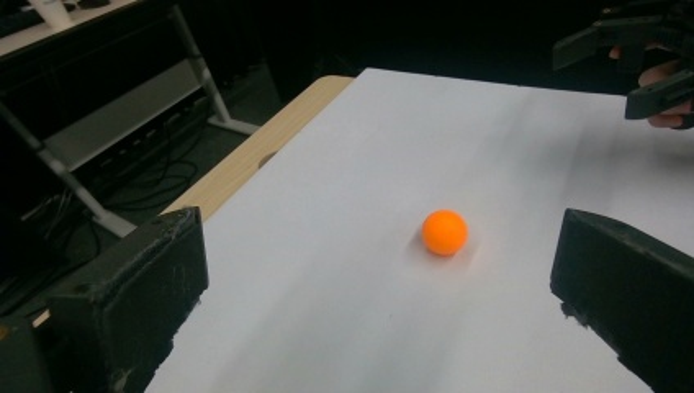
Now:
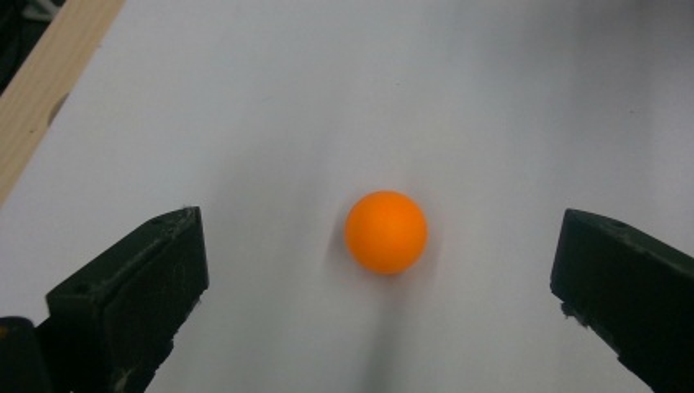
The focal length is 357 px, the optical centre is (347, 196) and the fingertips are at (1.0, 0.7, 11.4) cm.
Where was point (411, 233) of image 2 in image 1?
[456, 233]
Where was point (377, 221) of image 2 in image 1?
[437, 222]
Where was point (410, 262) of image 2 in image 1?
[453, 251]
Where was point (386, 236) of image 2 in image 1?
[441, 230]
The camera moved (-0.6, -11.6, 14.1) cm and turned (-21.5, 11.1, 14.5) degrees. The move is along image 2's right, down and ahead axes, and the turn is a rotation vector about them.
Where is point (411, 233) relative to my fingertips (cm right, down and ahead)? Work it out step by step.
Match in image 1: (456, 233)
Lens distortion: small
Corrected for the turn = (456, 233) rotated by (21.5, -11.1, -14.5) degrees = (375, 78)
Shift in y = 78 - 233 = -155 px
Pixels from centre = 78 - 196 = -118 px
Depth = (focal length * move down - pixels from centre * move ahead) / shift = (357 * (-11.6) - (-118) * 14.1) / (-155) = (-4141.2 - (-1663.8)) / (-155) = -2477.4 / (-155) = 16.0 cm
Right of the camera = (x - centre x) * depth / focal length = (411 - 347) * 16.0 / 357 = 2.9 cm
Down from the camera = (y - centre y) * depth / focal length = (233 - 196) * 16.0 / 357 = 1.7 cm
Offset = (right, down, depth) - fingertips = (2.9, 1.7, 16.0) - (1.0, 0.7, 11.4) = (1.9, 1.0, 4.6) cm
Between the fingers? no
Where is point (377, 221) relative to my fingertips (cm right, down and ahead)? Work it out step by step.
Match in image 1: (437, 222)
Lens distortion: small
Corrected for the turn = (437, 222) rotated by (21.5, -11.1, -14.5) degrees = (355, 71)
Shift in y = 71 - 221 = -150 px
Pixels from centre = 71 - 196 = -125 px
Depth = (focal length * move down - pixels from centre * move ahead) / shift = (357 * (-11.6) - (-125) * 14.1) / (-150) = (-4141.2 - (-1762.5)) / (-150) = -2378.7 / (-150) = 15.9 cm
Right of the camera = (x - centre x) * depth / focal length = (377 - 347) * 15.9 / 357 = 1.3 cm
Down from the camera = (y - centre y) * depth / focal length = (221 - 196) * 15.9 / 357 = 1.1 cm
Offset = (right, down, depth) - fingertips = (1.3, 1.1, 15.9) - (1.0, 0.7, 11.4) = (0.3, 0.4, 4.5) cm
Between the fingers? no
